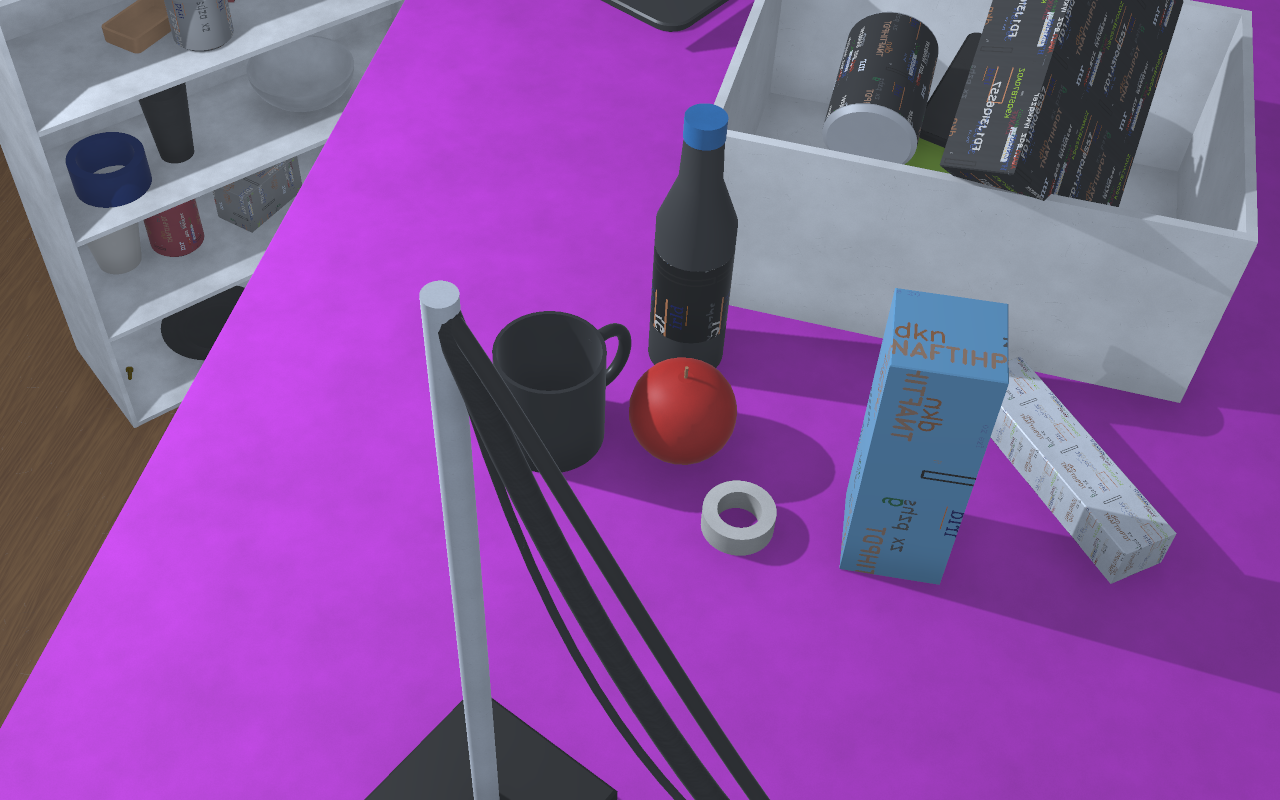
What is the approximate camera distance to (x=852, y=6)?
1278 millimetres

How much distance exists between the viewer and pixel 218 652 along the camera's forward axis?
942 millimetres

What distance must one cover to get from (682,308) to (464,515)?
45.5 cm

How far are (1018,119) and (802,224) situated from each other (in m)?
0.185

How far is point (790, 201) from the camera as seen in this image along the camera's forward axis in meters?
1.081

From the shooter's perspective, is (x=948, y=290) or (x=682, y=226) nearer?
(x=682, y=226)

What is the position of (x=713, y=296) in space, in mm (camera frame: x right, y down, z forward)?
(55, -77, 1060)

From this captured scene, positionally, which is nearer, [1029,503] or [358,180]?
[1029,503]

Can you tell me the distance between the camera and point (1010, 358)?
113.8 centimetres

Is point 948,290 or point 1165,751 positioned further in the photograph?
point 948,290

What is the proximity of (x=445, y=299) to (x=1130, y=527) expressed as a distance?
0.626m

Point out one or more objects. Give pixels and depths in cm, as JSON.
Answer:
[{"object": "bottle", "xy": [694, 247], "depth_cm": 101.8}, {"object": "mug", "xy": [561, 365], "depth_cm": 107.9}]

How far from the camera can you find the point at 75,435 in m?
2.126

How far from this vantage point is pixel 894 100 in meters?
1.080

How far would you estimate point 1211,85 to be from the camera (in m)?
1.241

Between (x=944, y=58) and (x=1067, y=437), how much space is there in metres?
0.418

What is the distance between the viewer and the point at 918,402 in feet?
2.843

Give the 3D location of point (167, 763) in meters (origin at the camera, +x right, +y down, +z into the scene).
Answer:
(-0.295, 0.227, 0.889)
